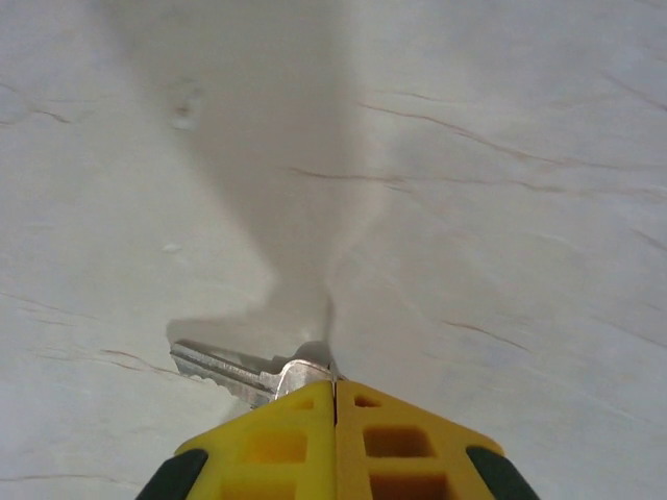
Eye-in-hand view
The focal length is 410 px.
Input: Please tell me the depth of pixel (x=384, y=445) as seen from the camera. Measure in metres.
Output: 0.072 metres.
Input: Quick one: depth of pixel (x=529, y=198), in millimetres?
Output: 89 millimetres.
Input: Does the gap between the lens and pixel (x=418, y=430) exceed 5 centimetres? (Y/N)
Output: Y.
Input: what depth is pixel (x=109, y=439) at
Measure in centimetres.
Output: 12.2 centimetres.
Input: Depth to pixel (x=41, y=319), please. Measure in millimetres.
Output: 122 millimetres.
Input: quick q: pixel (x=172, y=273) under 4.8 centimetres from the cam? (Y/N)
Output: N.
